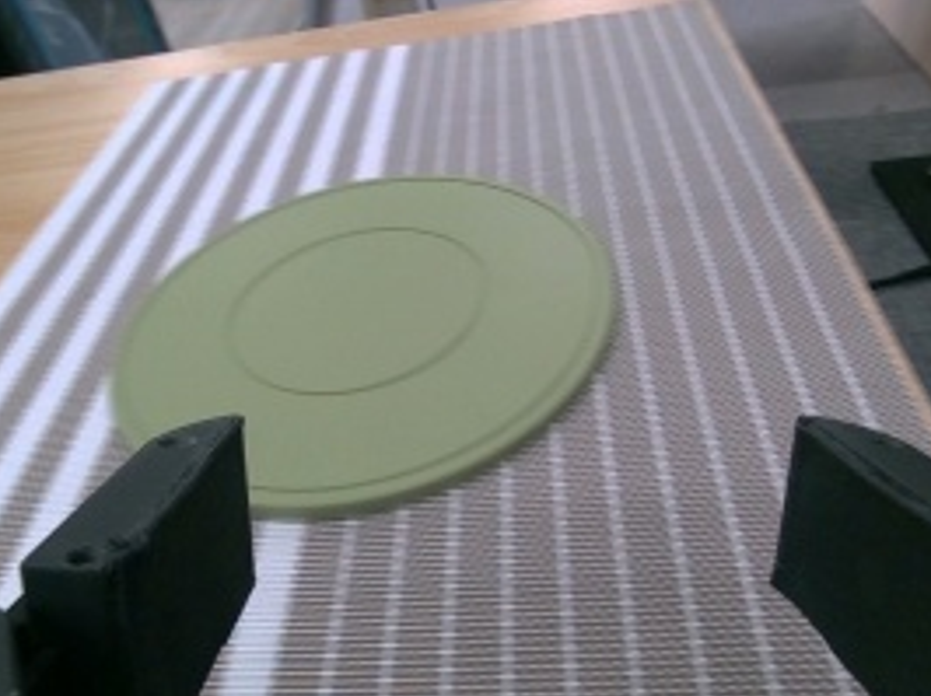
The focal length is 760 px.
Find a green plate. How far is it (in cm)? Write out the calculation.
Position in the image: (386, 320)
Endpoints: (123, 425), (608, 264)
Size in the image = √((608 - 123)² + (425 - 264)²) = 511 px
Physical size ≈ 15.5 cm
Depth = focal length · physical size / size in the image = 760 · 15.5 / 511 = 23.1 cm
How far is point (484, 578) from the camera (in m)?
0.17
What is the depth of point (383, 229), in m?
0.28
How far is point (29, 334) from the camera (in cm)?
27.2
